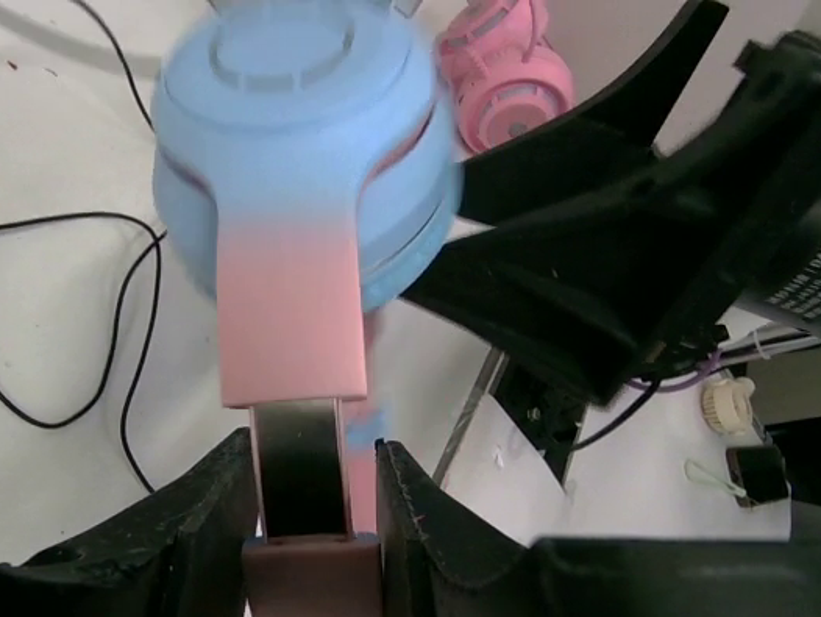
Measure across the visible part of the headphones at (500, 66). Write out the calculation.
Physical span ~ 8.8 cm
Edge pixels: (452, 85), (551, 48)
Span in pixels = sqrt((551 - 452)**2 + (85 - 48)**2) = 106 px
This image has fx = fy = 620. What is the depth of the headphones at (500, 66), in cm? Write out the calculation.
Distance from the camera = focal length * physical span / span in pixels = 620 * 8.8 / 106 = 51.5 cm
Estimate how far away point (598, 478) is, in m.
0.600
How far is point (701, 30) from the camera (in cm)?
21.3
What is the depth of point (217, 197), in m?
0.130
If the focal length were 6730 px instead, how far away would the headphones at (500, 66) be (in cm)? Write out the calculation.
Distance from the camera = focal length * physical span / span in pixels = 6730 * 8.8 / 106 = 558.7 cm
